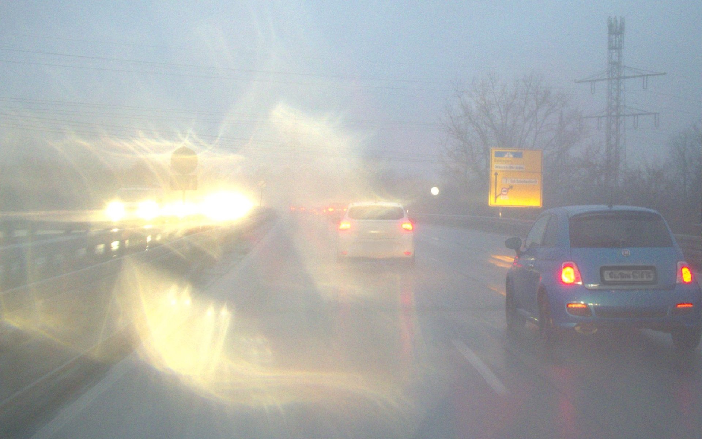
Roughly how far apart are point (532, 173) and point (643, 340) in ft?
196

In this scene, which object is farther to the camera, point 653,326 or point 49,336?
point 49,336

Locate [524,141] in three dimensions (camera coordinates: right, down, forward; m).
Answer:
(9.91, -4.12, 70.72)

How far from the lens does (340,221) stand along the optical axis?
85.9ft

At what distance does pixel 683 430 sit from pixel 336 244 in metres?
14.9

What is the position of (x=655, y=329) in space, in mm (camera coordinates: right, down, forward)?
(2823, 1045, 11519)

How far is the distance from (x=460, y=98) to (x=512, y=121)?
318 cm

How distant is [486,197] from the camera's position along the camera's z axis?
233ft

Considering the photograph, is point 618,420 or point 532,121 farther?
point 532,121

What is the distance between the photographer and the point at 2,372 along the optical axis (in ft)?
33.1

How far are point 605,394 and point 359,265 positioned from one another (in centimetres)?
1473

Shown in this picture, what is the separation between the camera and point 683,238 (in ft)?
38.5

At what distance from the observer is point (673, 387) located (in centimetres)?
1153

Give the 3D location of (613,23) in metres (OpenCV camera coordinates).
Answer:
(14.70, -10.54, 69.44)

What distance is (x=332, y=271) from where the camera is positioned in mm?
25920

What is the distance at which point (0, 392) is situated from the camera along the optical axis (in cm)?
916

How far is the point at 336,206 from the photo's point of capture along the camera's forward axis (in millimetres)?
26181

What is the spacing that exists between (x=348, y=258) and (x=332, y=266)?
1.39 feet

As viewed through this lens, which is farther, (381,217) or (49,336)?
(381,217)

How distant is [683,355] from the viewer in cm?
1165

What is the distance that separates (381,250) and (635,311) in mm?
14603

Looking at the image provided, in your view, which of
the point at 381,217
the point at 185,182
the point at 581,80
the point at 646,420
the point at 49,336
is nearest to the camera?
the point at 646,420

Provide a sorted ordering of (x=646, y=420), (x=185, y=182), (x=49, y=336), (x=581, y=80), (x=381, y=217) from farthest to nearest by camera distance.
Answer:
(x=581, y=80) > (x=185, y=182) > (x=381, y=217) > (x=49, y=336) > (x=646, y=420)
